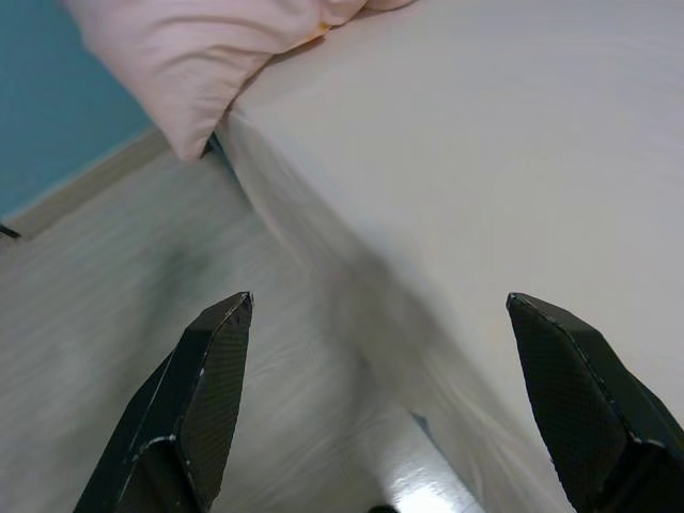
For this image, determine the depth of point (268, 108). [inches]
18.8
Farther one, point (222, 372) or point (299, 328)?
point (299, 328)
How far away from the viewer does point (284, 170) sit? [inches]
17.7
